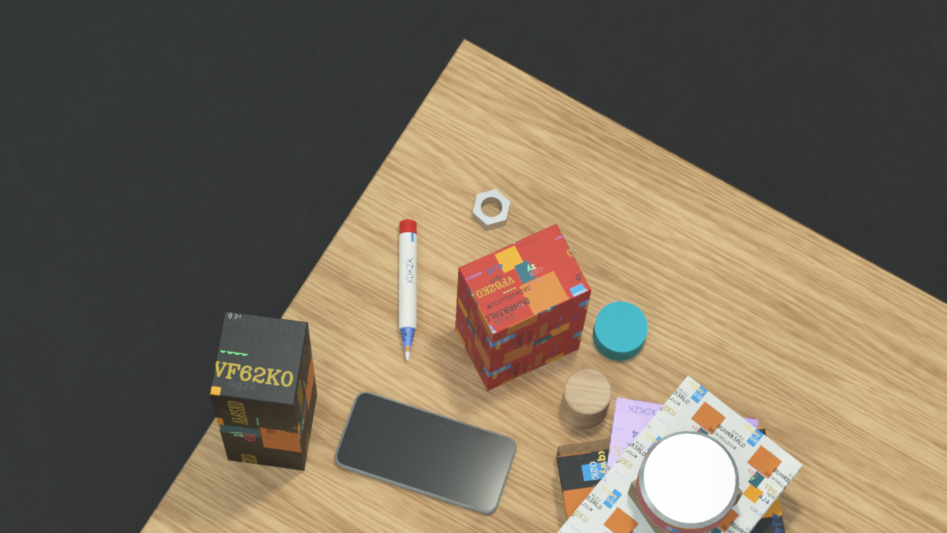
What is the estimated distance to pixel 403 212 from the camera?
2.268m

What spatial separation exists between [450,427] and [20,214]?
1080mm

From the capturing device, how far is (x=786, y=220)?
7.461 ft

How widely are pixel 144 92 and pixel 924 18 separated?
1.043 meters

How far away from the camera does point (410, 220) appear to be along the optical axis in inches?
88.48

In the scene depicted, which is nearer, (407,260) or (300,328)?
(300,328)

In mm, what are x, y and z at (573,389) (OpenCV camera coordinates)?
(90, 110, 2160)

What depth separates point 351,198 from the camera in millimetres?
3105

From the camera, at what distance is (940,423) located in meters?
2.210

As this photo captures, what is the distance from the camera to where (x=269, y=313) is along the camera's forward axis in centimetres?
304.9

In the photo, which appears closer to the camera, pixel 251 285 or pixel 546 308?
pixel 546 308

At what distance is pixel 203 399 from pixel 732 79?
0.815 m

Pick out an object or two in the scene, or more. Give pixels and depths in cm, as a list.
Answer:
- marker (408, 282): 222.6 cm

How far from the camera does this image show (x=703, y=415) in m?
2.121

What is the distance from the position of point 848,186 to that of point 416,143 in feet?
3.270

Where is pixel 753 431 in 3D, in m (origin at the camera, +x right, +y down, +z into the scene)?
(0.247, 0.145, 2.117)

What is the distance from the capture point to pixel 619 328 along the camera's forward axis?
2.205 m
